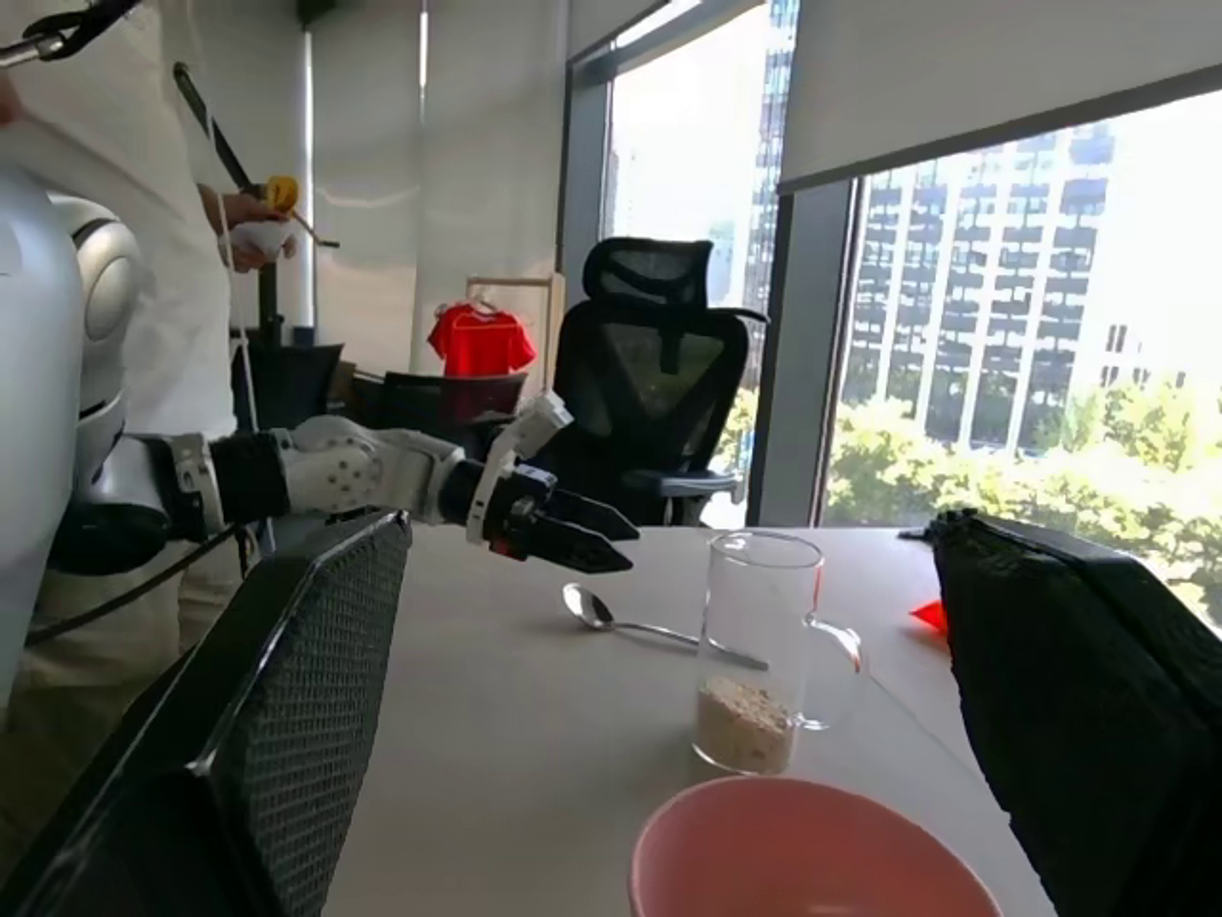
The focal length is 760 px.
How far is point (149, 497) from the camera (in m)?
0.426
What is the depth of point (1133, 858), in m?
0.064
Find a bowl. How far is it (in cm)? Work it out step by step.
Pixel: (739, 845)
Edges: (636, 847), (944, 847)
Span in the image = 944 - 636 = 308 px
Physical span: about 12.9 cm
Distance from the camera = focal length * physical span / span in the image = 760 * 12.9 / 308 = 31.8 cm
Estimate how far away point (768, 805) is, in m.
0.344
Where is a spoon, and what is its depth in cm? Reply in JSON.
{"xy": [583, 602], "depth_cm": 58.3}
